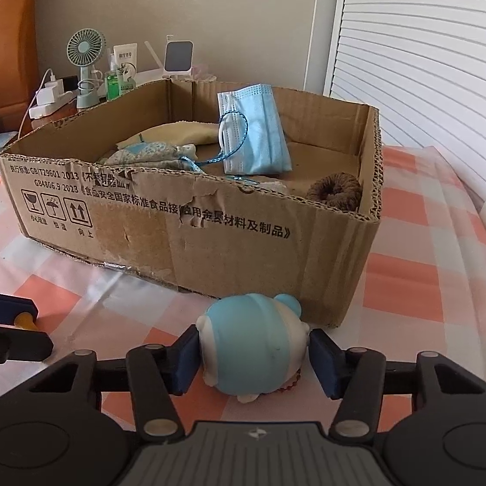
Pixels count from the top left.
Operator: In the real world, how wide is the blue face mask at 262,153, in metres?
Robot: 0.053
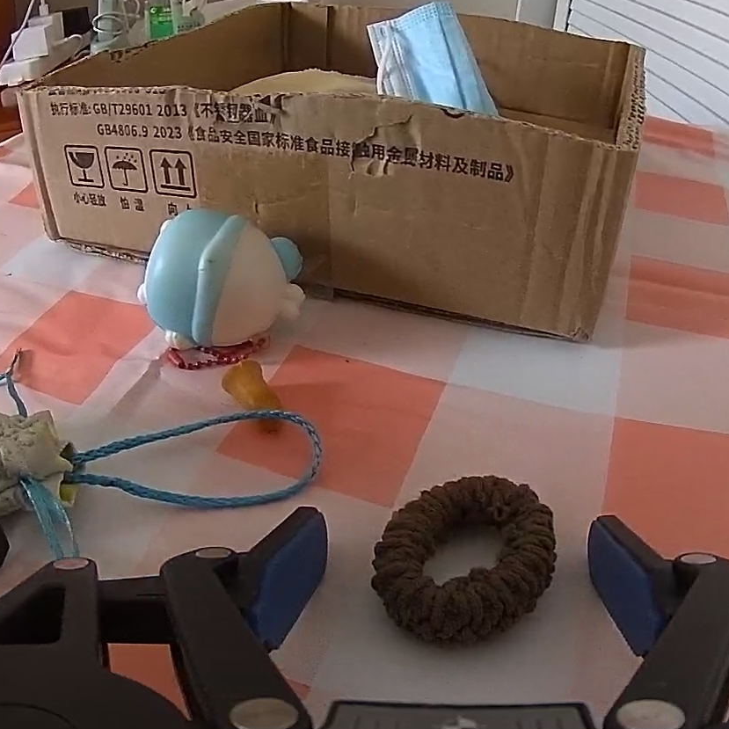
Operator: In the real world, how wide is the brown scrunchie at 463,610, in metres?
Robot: 0.045
